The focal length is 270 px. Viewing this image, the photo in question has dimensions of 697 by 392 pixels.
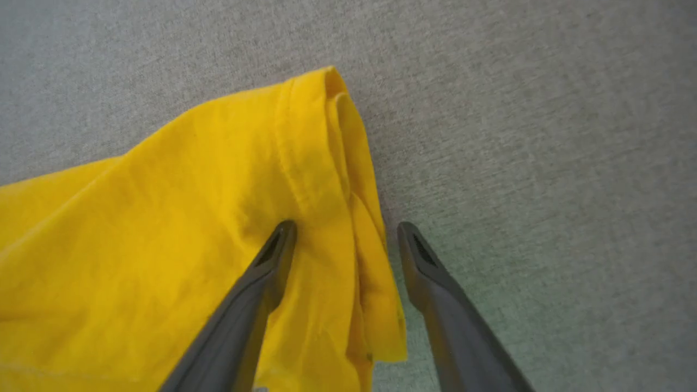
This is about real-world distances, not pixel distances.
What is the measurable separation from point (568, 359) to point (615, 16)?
13.8cm

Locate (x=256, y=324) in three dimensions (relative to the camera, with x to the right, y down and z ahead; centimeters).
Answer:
(-2.3, 3.4, 6.8)

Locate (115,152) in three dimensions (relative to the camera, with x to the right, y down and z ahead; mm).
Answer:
(-117, -21, 131)

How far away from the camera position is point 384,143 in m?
0.111

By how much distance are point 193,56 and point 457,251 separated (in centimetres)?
15.3

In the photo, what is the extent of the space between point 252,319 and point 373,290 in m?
0.044

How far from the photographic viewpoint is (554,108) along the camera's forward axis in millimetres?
101

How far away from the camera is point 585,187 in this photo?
0.319 feet

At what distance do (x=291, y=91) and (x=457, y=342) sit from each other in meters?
0.085

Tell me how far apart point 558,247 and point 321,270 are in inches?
3.48

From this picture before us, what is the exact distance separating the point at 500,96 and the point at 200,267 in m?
0.137

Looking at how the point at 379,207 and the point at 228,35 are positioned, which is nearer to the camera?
the point at 379,207

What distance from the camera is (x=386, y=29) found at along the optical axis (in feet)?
0.382

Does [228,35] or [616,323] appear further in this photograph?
[228,35]

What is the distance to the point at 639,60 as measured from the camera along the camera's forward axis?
0.099 meters

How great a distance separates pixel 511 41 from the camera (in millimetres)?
107

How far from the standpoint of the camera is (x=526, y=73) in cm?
10.4

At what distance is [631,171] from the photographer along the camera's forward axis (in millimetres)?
95

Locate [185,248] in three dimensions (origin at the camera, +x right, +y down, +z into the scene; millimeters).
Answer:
(-65, 22, 107)

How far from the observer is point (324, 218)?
95 mm

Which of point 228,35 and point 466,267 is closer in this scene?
point 466,267
